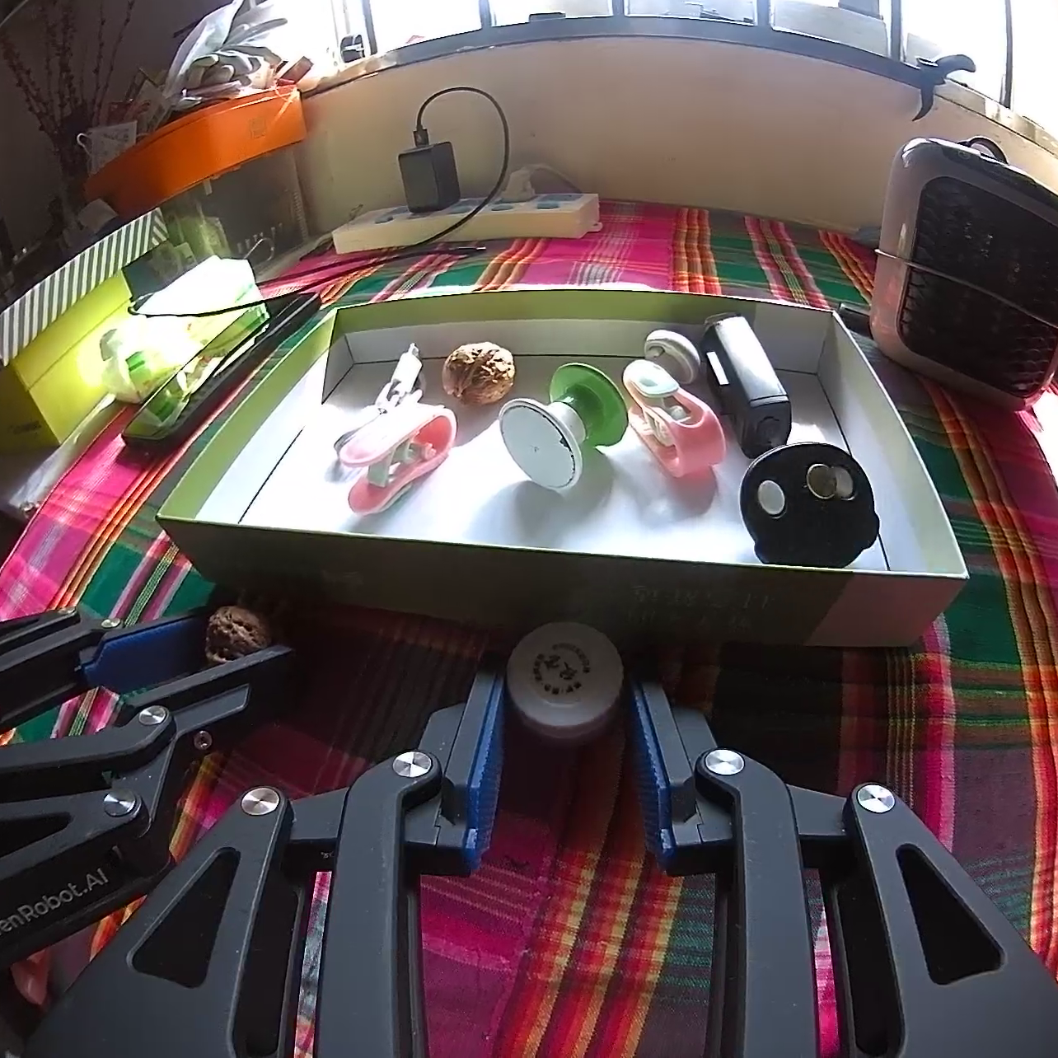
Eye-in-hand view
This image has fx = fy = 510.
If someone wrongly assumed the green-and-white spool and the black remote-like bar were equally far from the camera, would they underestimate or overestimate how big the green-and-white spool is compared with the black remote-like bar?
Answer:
overestimate
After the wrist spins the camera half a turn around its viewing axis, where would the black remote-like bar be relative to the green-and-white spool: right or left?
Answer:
right
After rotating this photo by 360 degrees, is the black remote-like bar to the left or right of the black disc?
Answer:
left
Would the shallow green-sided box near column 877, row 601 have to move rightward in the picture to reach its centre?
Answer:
no
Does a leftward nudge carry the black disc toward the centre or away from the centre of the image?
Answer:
toward the centre
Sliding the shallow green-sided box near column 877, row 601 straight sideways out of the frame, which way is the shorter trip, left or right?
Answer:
right
